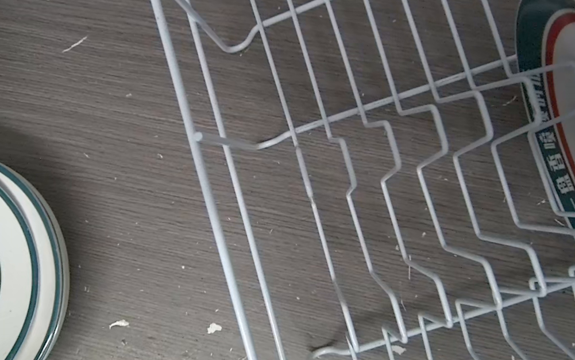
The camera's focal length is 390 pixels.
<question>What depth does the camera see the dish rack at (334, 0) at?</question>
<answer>30.2 cm</answer>
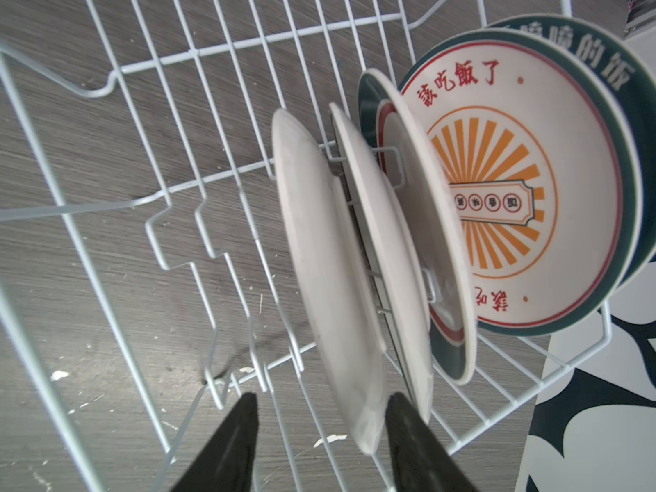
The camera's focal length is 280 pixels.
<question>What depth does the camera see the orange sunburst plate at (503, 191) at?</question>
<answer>16.2 cm</answer>
